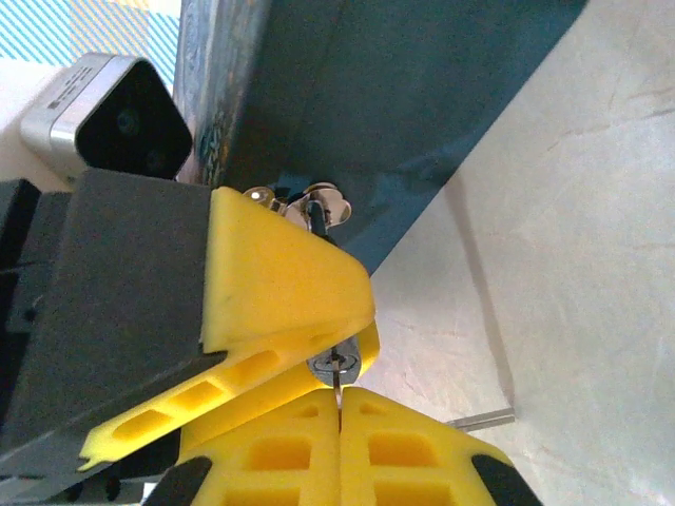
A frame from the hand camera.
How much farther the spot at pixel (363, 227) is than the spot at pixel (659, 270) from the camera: seven centimetres.
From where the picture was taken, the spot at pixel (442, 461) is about six centimetres away.
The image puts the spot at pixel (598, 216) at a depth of nine centimetres.
